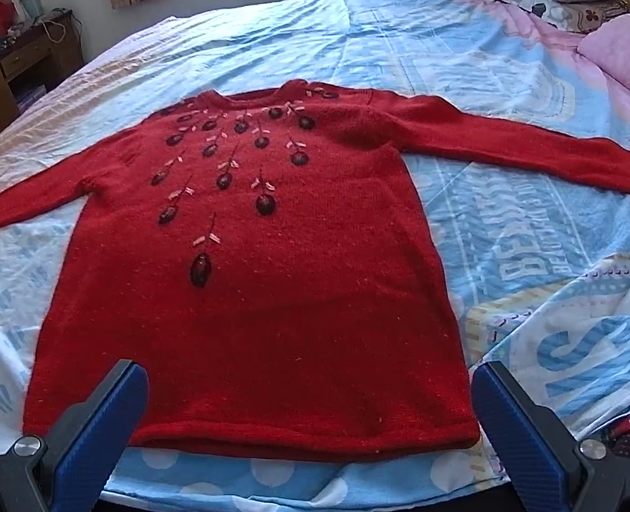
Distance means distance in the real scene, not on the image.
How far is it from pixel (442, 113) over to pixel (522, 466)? My estimate is 463 millimetres.
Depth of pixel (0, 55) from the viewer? Estimated at 1341 millimetres.
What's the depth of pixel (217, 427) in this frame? Depth: 241 millimetres.
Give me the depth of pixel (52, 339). Estimated at 284 millimetres.
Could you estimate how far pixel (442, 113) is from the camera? Looks like 456 millimetres.
